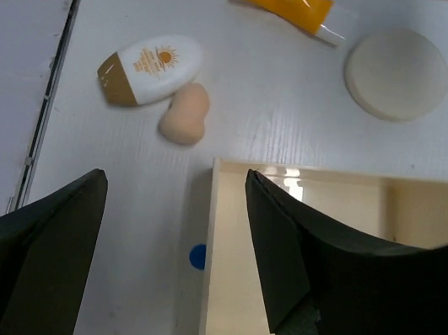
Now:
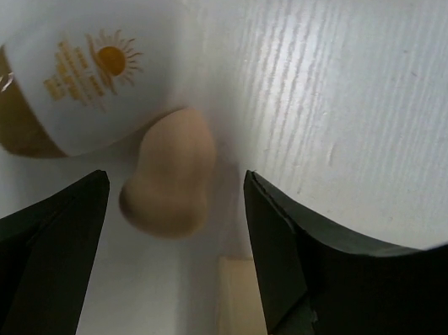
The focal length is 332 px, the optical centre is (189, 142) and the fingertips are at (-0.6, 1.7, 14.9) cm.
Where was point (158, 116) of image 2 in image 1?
[183, 85]
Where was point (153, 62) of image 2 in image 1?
[183, 59]
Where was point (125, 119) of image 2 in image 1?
[168, 83]
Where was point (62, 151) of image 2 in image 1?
[136, 99]
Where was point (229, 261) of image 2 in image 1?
[221, 161]
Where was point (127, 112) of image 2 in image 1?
[169, 80]
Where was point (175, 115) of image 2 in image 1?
[191, 83]
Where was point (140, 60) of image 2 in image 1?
[177, 58]
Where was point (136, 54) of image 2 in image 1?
[176, 55]
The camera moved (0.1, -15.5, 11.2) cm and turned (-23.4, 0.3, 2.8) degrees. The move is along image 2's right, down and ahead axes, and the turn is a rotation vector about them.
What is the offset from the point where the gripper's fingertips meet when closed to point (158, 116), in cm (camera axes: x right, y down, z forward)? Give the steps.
Match in image 1: (183, 85)
Lens distortion: small
Without the rotation = (183, 85) rotated by (23.4, -0.3, -2.8) degrees = (173, -74)
Shift in y = -74 − 116 = -190 px
Pixels from centre = -74 − 142 = -216 px
Depth = (focal length × move down − pixels from centre × move ahead) ÷ shift = (332 × (-15.5) − (-216) × 11.2) ÷ (-190) = (-5146 − (-2419.2)) ÷ (-190) = -2726.8 ÷ (-190) = 14.4 cm
Right of the camera = (x − centre x) × depth ÷ focal length = (158 − 189) × 14.4 ÷ 332 = -1.3 cm
Down from the camera = (y − centre y) × depth ÷ focal length = (116 − 142) × 14.4 ÷ 332 = -1.1 cm
Offset = (right, down, depth) − fingertips = (-1.3, -1.1, 14.4) − (-0.6, 1.7, 14.9) = (-0.7, -2.8, -0.5) cm
Would closing now pinch that exact spot? no
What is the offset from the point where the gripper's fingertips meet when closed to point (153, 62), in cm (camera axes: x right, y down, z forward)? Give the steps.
Match in image 1: (183, 59)
Lens distortion: small
Without the rotation = (183, 59) rotated by (23.4, -0.3, -2.8) degrees = (171, -112)
Shift in y = -112 − 62 = -174 px
Pixels from centre = -112 − 142 = -254 px
Depth = (focal length × move down − pixels from centre × move ahead) ÷ shift = (332 × (-15.5) − (-254) × 11.2) ÷ (-174) = (-5146 − (-2844.8)) ÷ (-174) = -2301.2 ÷ (-174) = 13.2 cm
Right of the camera = (x − centre x) × depth ÷ focal length = (153 − 189) × 13.2 ÷ 332 = -1.4 cm
Down from the camera = (y − centre y) × depth ÷ focal length = (62 − 142) × 13.2 ÷ 332 = -3.2 cm
Offset = (right, down, depth) − fingertips = (-1.4, -3.2, 13.2) − (-0.6, 1.7, 14.9) = (-0.8, -4.9, -1.7) cm
Would closing now pinch that exact spot? no
